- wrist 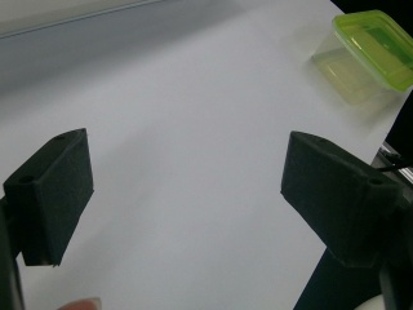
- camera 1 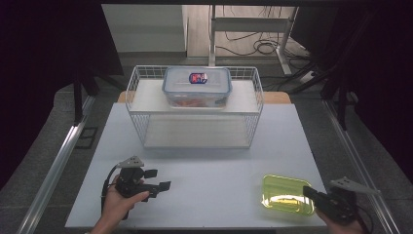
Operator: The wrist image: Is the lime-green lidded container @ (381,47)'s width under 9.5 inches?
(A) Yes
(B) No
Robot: (A) Yes
